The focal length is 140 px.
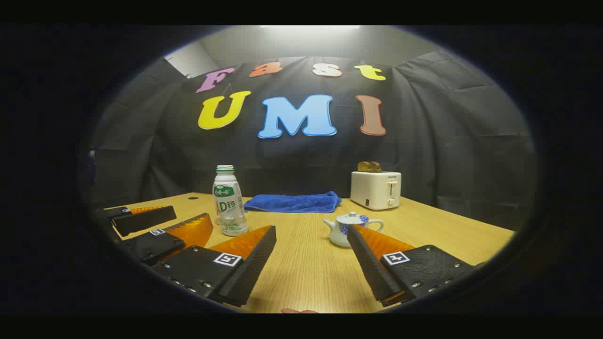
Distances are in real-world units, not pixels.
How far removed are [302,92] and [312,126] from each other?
233 millimetres

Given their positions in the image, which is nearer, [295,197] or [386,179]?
[386,179]

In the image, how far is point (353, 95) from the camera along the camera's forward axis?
1.866 ft

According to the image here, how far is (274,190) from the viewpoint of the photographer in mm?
653

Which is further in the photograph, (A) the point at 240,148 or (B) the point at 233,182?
(A) the point at 240,148

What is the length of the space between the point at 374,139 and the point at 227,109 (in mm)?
782

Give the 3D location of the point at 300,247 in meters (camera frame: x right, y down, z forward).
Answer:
(-0.002, 0.149, 0.253)

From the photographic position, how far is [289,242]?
10.66 inches

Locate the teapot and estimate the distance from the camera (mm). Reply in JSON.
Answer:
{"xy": [340, 235], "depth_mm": 245}

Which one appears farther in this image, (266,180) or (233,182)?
(266,180)

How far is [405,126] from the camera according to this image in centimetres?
55.6

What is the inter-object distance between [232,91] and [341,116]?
0.643 metres

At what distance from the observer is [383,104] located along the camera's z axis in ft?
1.853

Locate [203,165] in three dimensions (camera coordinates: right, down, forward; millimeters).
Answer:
(-566, -97, 663)

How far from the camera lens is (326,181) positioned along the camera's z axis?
0.640 meters

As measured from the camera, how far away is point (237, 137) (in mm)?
615

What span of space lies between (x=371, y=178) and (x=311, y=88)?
57.0 cm

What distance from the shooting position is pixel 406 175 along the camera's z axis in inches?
23.49
